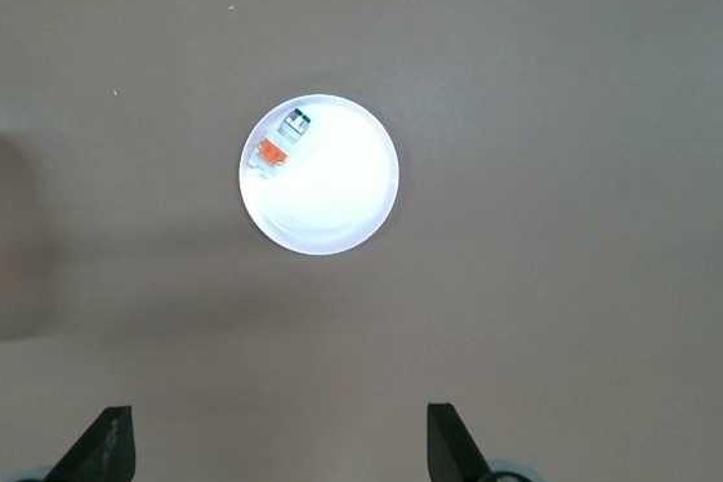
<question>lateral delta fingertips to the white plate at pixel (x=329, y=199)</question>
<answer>Right 3.3 cm.</answer>
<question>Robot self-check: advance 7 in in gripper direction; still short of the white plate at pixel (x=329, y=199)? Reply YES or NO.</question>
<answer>YES.</answer>
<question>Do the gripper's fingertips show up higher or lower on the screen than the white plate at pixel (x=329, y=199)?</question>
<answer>Lower.</answer>
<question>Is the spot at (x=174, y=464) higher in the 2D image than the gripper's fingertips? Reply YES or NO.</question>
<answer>NO.</answer>
